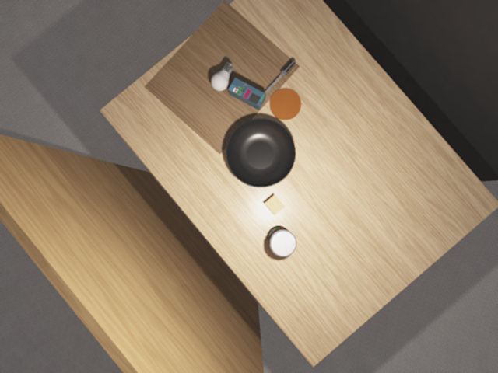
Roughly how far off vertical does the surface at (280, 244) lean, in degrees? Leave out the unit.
90
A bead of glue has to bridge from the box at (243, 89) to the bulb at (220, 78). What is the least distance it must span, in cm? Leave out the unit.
1.2
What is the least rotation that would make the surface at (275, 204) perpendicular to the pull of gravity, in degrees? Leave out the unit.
0
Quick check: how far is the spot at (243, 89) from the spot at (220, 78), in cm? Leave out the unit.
6.9
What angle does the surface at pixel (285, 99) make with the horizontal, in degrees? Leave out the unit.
0
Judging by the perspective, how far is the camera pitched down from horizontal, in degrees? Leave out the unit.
88
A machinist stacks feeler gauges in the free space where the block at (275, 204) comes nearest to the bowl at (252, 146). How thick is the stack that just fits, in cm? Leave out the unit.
2.4
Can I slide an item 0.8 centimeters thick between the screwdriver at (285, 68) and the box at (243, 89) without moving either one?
yes
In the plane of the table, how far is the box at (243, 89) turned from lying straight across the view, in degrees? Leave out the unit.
28
